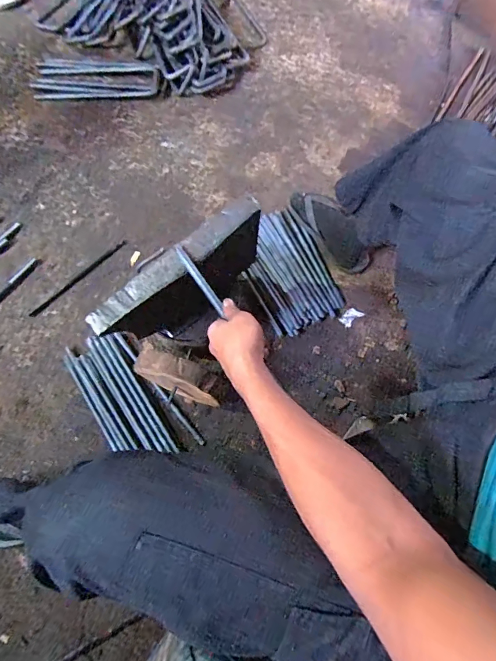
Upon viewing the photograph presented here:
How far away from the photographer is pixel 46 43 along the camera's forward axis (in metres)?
1.283

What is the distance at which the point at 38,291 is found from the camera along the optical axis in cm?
93.6

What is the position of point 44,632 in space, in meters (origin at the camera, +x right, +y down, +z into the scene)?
(-0.355, 0.529, 0.701)

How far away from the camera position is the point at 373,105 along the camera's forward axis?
1.239 meters

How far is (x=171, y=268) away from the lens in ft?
1.911

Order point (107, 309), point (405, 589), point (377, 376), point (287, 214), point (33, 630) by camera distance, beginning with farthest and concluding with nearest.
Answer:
point (287, 214) → point (377, 376) → point (33, 630) → point (107, 309) → point (405, 589)

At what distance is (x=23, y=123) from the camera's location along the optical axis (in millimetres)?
1151

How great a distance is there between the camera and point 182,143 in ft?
3.780

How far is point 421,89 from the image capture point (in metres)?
1.188

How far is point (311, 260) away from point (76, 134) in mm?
767

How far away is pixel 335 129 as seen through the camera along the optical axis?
1185mm

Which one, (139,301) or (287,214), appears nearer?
(139,301)

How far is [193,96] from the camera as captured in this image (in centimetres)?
120.0

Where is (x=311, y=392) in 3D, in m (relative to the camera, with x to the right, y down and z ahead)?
(0.139, 0.137, 0.877)

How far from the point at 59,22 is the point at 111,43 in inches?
8.14

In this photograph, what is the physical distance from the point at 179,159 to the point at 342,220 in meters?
0.492

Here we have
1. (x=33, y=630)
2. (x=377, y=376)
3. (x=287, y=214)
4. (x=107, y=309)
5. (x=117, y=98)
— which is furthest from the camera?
(x=117, y=98)

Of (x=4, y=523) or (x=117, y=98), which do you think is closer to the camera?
(x=4, y=523)

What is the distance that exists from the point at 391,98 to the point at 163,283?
3.551ft

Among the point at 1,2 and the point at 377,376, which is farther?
the point at 1,2

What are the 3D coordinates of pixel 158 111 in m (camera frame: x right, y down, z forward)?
(-0.264, -0.647, 1.184)

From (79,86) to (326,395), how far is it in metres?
1.164

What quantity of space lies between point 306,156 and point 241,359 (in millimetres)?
913
